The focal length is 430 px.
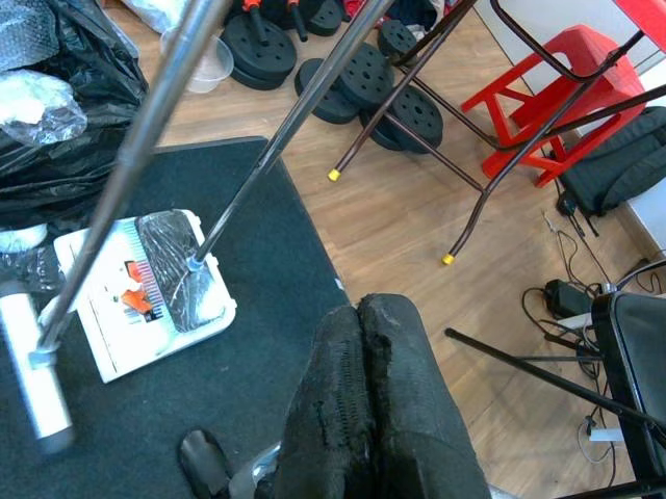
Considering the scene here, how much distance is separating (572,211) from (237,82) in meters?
1.27

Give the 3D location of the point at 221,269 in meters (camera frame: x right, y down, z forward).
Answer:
(-0.234, 0.045, 0.826)

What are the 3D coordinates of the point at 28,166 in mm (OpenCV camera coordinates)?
(-420, -108, 562)

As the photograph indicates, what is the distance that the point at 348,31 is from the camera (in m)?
0.41

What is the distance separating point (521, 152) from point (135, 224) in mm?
954

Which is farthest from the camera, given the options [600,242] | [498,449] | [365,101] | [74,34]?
[600,242]

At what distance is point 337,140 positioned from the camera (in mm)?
1142

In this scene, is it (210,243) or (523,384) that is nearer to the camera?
(210,243)

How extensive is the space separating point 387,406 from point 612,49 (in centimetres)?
153.9

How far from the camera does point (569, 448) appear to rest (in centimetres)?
112.9

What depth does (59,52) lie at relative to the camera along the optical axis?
2.147 ft

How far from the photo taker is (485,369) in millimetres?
1084

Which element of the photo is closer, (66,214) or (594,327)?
(66,214)

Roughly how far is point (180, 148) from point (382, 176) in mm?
537

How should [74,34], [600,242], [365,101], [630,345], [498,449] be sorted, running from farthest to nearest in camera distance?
1. [600,242]
2. [365,101]
3. [498,449]
4. [630,345]
5. [74,34]

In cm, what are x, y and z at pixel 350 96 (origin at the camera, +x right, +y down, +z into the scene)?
(2.8, -41.8, 116.4)

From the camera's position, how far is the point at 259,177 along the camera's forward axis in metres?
0.55

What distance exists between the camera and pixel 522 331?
3.982 ft

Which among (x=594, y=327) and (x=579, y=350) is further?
(x=579, y=350)

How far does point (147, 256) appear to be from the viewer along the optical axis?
27.09 inches

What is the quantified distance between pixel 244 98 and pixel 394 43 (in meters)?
0.62

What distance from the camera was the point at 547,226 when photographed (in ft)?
4.88

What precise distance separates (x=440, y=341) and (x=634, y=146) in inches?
45.85
